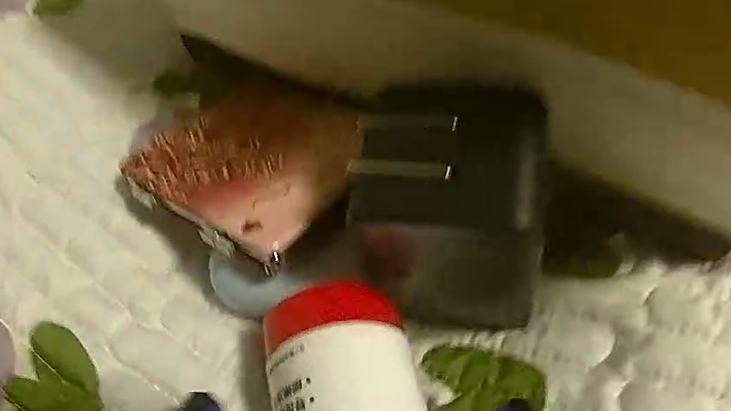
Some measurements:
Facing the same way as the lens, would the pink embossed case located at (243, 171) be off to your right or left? left
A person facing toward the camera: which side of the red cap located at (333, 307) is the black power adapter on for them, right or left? left
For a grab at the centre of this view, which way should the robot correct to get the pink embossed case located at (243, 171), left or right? left
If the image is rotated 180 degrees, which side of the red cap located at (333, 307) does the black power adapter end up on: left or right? left
